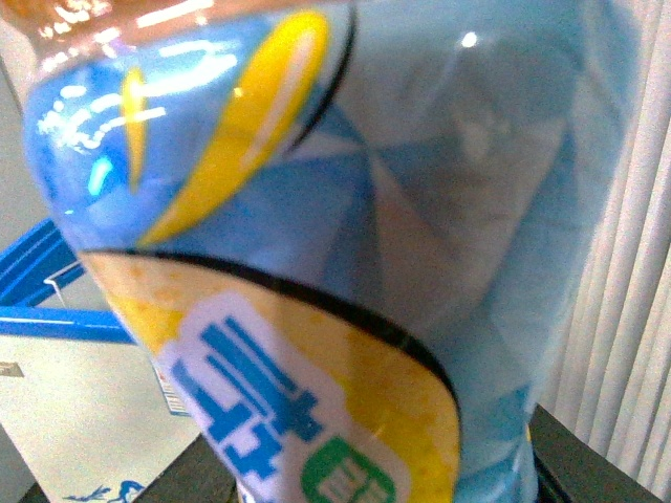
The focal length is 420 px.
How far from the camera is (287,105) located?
0.053m

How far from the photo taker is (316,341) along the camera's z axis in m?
0.060

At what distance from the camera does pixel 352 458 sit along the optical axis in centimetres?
6.5

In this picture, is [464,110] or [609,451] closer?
[464,110]

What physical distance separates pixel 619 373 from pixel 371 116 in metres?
0.587

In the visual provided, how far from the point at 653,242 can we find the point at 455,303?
48.4 cm

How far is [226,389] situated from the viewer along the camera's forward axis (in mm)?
63

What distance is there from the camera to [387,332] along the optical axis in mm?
61

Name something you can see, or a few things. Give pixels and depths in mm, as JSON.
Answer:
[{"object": "drink", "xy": [346, 241], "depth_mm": 57}]

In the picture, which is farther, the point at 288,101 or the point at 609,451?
the point at 609,451

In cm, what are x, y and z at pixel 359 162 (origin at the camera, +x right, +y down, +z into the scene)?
(0.3, -1.2, 5.5)

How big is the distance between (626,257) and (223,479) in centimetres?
53.4

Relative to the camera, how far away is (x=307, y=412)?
6.2cm

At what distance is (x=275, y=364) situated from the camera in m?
0.061

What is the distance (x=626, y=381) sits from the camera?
0.494 metres

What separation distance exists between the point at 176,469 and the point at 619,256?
545 millimetres

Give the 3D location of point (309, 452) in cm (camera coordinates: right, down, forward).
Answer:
(-0.4, 3.0, 6.3)

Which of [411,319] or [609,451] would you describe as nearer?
[411,319]
